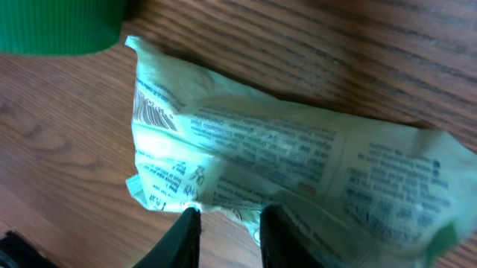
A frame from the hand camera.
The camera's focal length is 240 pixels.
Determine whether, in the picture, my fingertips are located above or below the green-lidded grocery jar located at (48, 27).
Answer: The fingertips appear below the green-lidded grocery jar located at (48, 27) in the picture.
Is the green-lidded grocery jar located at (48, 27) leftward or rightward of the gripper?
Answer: Left, judging by the image.
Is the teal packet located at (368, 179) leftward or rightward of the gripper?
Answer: Right, judging by the image.
